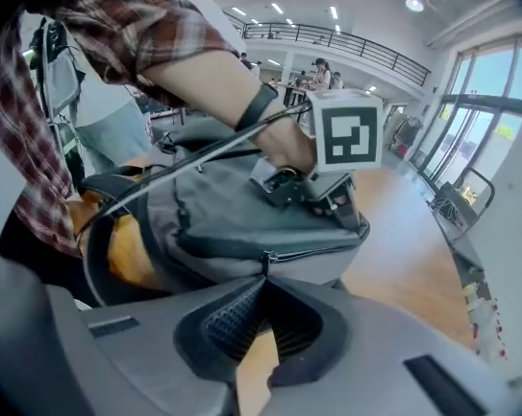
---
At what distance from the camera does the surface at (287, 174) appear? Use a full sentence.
The camera's distance to the surface at (287, 174) comes out to 7.3 inches.
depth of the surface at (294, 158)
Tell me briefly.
The depth of the surface at (294, 158) is 6.9 inches.
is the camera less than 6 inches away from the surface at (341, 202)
no
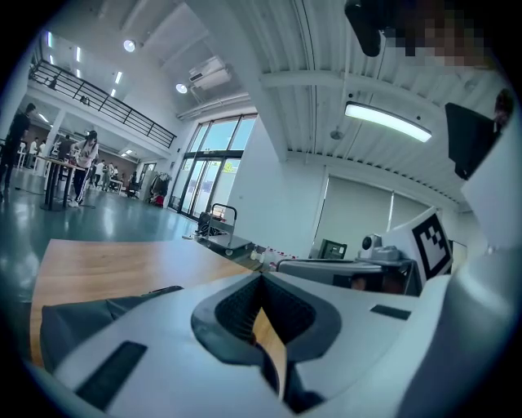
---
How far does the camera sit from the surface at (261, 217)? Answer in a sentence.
The camera is separated from the surface at (261, 217) by 119.0 inches.
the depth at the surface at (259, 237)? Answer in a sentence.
Looking through the camera, the surface at (259, 237) is about 117.3 inches away.
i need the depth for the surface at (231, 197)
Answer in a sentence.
The camera is separated from the surface at (231, 197) by 132.8 inches.
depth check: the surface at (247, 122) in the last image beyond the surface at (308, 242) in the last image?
yes
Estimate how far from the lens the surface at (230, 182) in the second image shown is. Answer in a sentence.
In camera coordinates, the surface at (230, 182) in the second image shown has a depth of 150.6 inches.
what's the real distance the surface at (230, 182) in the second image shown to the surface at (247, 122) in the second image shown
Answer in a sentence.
The estimated distance from the surface at (247, 122) in the second image shown to the surface at (230, 182) in the second image shown is 94.6 inches.
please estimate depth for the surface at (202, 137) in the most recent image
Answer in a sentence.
The distance from the camera to the surface at (202, 137) in the most recent image is 187.0 inches.
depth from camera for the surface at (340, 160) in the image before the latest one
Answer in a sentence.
Measured from the camera, the surface at (340, 160) in the image before the latest one is 5.4 inches away.
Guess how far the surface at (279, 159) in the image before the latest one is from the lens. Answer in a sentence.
The range from the camera to the surface at (279, 159) in the image before the latest one is 7.2 inches.
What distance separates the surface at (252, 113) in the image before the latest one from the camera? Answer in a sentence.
The surface at (252, 113) in the image before the latest one sits 6.2 inches from the camera.
